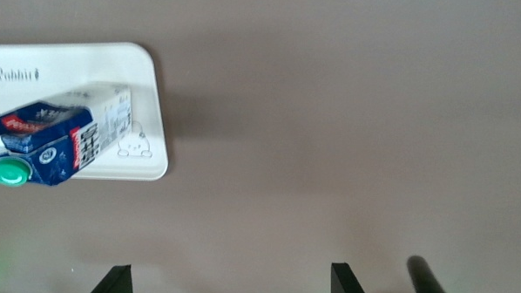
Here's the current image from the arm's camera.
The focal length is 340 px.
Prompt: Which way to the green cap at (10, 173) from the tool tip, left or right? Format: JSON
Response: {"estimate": "left"}

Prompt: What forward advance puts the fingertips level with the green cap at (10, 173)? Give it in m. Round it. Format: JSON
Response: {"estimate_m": 0.16}

